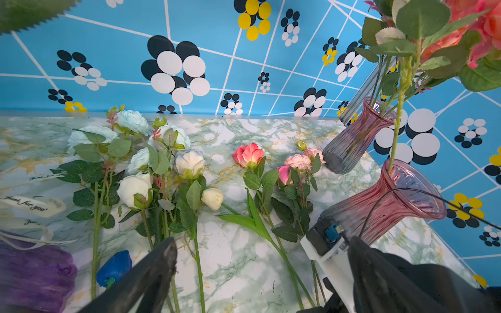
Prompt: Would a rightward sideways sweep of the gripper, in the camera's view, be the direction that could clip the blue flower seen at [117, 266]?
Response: No

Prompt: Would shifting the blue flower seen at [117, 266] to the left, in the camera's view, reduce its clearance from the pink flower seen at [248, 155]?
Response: No

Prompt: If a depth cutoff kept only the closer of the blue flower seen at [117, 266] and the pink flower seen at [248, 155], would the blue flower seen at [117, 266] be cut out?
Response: No

